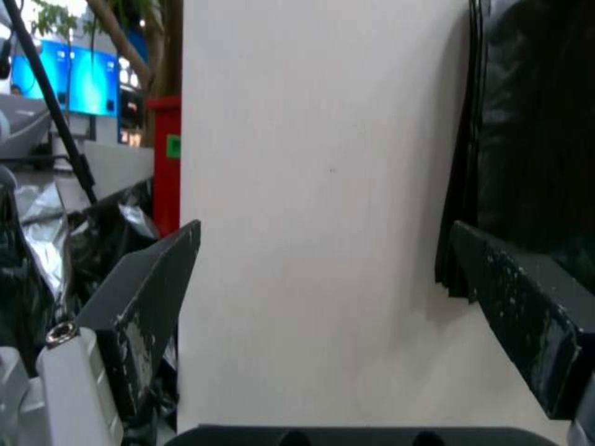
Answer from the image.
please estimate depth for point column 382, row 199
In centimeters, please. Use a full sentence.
In this image, the depth of point column 382, row 199 is roughly 47.1 centimeters.

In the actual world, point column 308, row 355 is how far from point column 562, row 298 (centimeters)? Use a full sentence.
The straight-line distance between point column 308, row 355 and point column 562, row 298 is 47.9 centimeters.

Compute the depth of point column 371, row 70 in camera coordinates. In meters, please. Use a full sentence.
From the lens, point column 371, row 70 is about 0.456 meters away.

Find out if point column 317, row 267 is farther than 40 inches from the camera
no

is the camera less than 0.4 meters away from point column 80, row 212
no

